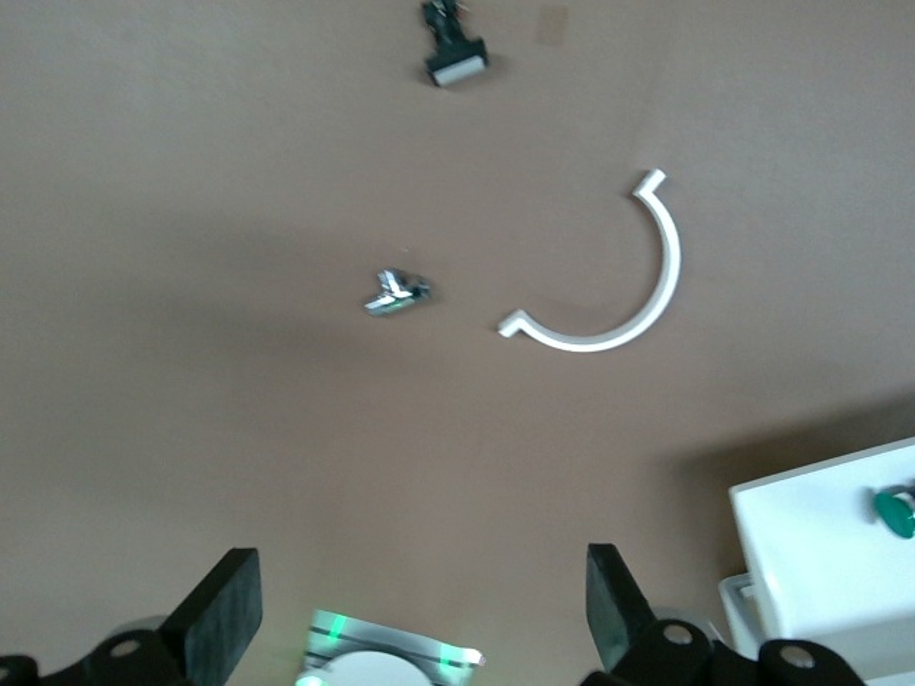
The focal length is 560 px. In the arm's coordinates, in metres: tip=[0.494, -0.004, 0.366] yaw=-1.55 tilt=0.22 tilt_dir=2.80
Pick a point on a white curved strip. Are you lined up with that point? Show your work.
White curved strip: pixel (519, 320)
Spot straight below the gripper: (482, 298)
Offset right in the picture ≈ 0.034 m
Offset up in the picture ≈ -0.016 m
Picture right, in the arm's axes = (cos(yaw), sin(yaw)) = (cos(-1.55), sin(-1.55)) = (0.021, -1.000)
Picture up, in the arm's axes = (-sin(yaw), cos(yaw)) = (1.000, 0.021)
Move = offset right · picture right + offset up · picture up = 0.034 · (0.021, -1.000) + (-0.016) · (1.000, 0.021) = (-0.015, -0.034) m
New position = tip + move = (0.494, -0.004) + (-0.015, -0.034) = (0.479, -0.038) m
Length of the move = √((-0.015)² + (-0.034)²) = 0.037 m
Lined up (within 0.02 m)? 0.037 ≥ 0.02, so no
